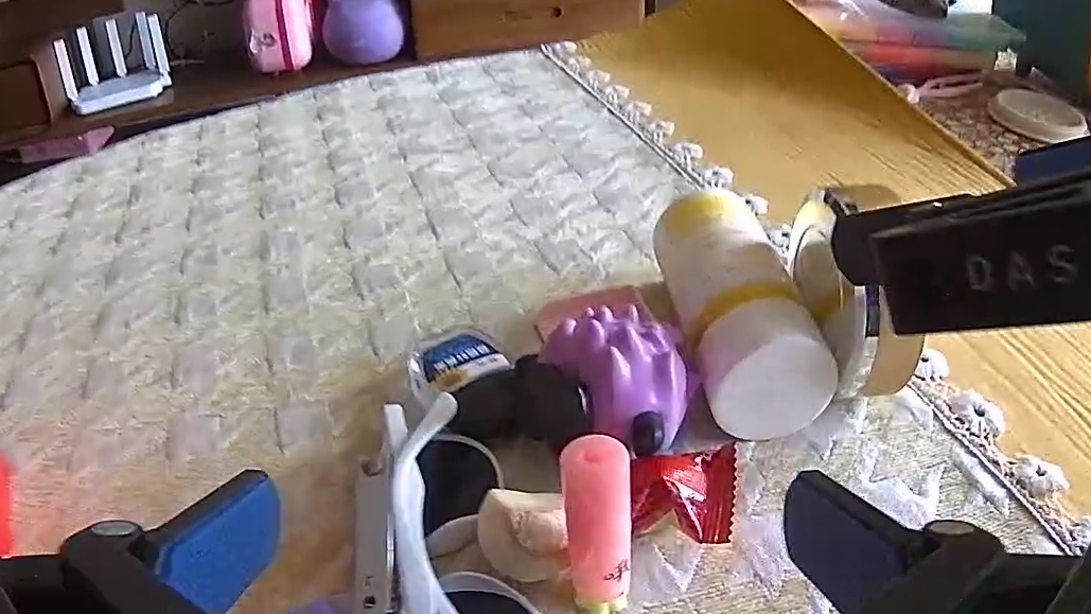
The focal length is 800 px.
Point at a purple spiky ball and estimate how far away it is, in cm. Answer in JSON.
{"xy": [621, 367], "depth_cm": 23.0}
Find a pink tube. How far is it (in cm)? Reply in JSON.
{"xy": [595, 521], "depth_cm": 18.6}
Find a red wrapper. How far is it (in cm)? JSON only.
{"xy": [685, 500], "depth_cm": 21.7}
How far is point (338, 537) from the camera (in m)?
0.235
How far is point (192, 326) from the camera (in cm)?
33.0
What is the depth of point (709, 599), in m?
0.208
